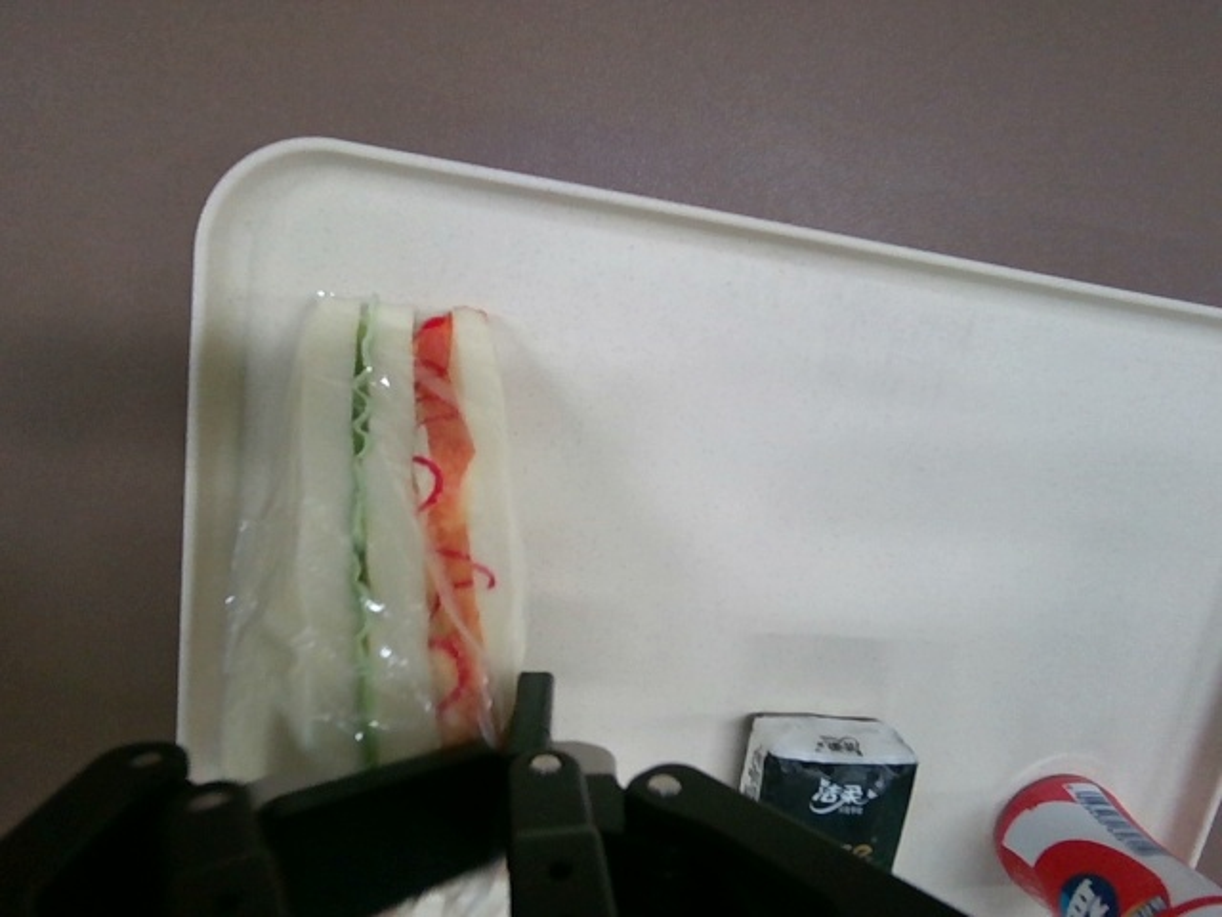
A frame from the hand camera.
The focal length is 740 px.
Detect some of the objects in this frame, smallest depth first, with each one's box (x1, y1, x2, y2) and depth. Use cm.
1. wrapped sandwich: [221, 296, 525, 779]; 14.8 cm
2. white tray: [179, 139, 1222, 915]; 25.7 cm
3. red white can: [995, 776, 1222, 917]; 26.3 cm

